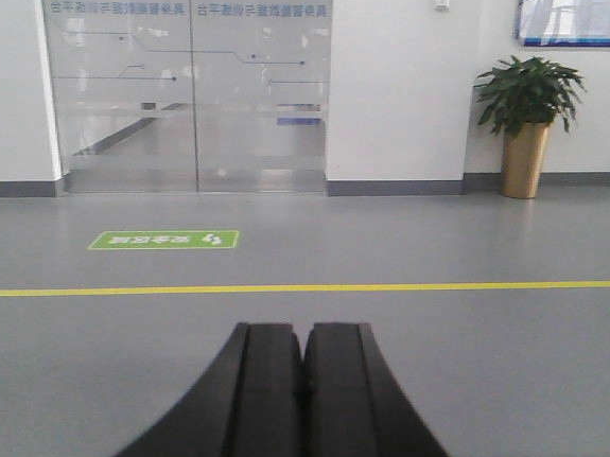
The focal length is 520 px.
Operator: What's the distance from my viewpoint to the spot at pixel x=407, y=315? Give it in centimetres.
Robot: The spot at pixel x=407, y=315 appears at a camera distance of 200.3 cm.
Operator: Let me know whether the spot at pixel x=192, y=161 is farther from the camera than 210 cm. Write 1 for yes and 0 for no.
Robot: 1
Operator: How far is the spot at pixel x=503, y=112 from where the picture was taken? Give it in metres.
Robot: The spot at pixel x=503, y=112 is at a depth of 3.324 m.
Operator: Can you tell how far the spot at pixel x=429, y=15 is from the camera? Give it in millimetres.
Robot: The distance between the lens and the spot at pixel x=429, y=15 is 3173 mm.
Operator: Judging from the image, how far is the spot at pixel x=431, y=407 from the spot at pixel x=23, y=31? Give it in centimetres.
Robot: As the crow flies, the spot at pixel x=431, y=407 to the spot at pixel x=23, y=31 is 294.4 cm.
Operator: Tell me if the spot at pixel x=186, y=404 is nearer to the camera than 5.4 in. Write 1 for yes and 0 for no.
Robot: 1
